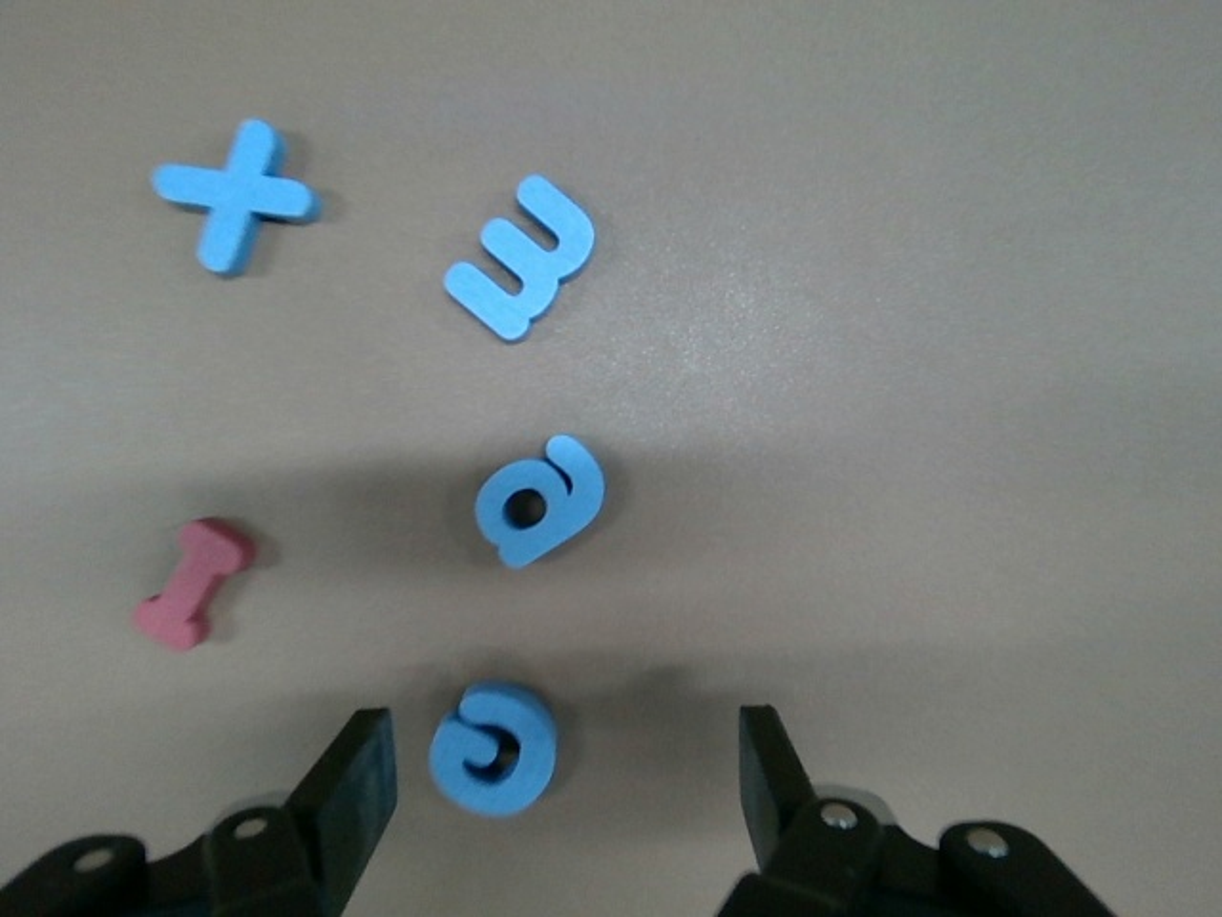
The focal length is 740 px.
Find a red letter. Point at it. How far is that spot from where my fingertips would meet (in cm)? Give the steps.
Where the fingertips would meet: at (566, 730), depth ≈ 16.4 cm
Red letter: at (191, 583), depth ≈ 18.4 cm
Ahead = object depth - fingertip depth = 18.4 - 16.4 = 2.0 cm
Right of the fingertips ≈ -9.6 cm
Down from the fingertips ≈ -2.9 cm
Total distance = sqrt(ahead^2 + right^2 + down^2) = sqrt(2.0^2 + (-9.6)^2 + (-2.9)^2) = 10.2 cm
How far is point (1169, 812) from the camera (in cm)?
20.0
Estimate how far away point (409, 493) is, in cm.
19.1
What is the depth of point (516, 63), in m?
0.18
